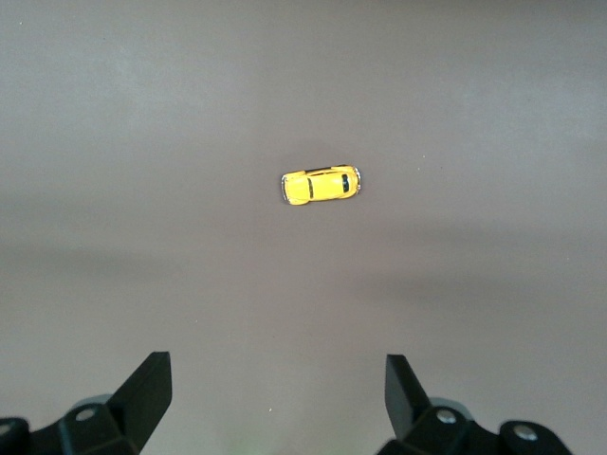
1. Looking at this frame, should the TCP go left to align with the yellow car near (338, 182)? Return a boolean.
false
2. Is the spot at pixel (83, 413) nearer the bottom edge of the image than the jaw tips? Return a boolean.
true
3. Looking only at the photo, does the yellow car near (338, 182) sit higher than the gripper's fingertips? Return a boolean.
true
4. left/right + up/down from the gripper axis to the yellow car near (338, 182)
5.9 cm to the right, 8.3 cm up
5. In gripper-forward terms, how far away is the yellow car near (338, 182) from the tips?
36.1 cm
